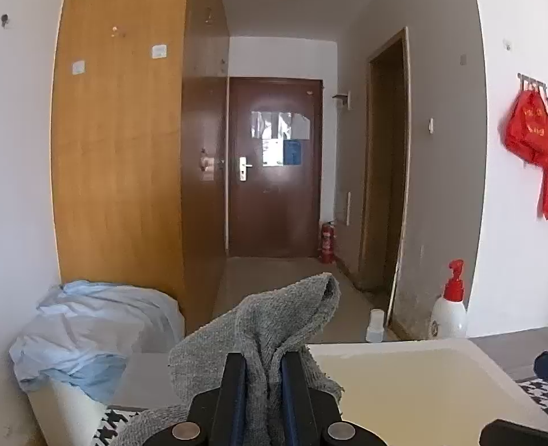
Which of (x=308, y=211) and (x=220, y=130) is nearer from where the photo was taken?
(x=220, y=130)

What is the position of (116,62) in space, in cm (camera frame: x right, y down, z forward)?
(-62.1, -67.2, 122.5)

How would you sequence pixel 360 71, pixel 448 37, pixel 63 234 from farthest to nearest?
1. pixel 360 71
2. pixel 448 37
3. pixel 63 234

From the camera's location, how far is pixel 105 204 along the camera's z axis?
1.318m

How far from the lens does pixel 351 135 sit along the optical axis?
327.7 centimetres

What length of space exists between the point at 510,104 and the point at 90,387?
6.440ft

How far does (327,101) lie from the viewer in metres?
3.749

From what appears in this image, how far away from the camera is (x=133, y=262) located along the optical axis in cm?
136.6

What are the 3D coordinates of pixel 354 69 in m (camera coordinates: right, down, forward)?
(0.764, -1.479, 3.079)

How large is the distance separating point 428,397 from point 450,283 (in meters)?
0.202

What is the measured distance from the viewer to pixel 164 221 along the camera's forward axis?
1.349 m

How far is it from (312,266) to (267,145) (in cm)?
139.2

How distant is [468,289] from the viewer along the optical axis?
1406mm

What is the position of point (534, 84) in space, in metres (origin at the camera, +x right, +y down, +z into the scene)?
(1.219, -0.706, 1.236)

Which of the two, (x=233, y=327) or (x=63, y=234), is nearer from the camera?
(x=233, y=327)

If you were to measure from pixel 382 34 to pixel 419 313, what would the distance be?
203.5cm

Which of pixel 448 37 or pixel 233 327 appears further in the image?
pixel 448 37

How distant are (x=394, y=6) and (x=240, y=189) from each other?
8.089ft

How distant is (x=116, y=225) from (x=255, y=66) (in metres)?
2.923

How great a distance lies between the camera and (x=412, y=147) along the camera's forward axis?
79.41 inches

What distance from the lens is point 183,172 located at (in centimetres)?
138.9

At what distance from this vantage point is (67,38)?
117.8 centimetres

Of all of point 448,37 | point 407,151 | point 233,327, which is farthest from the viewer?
point 407,151
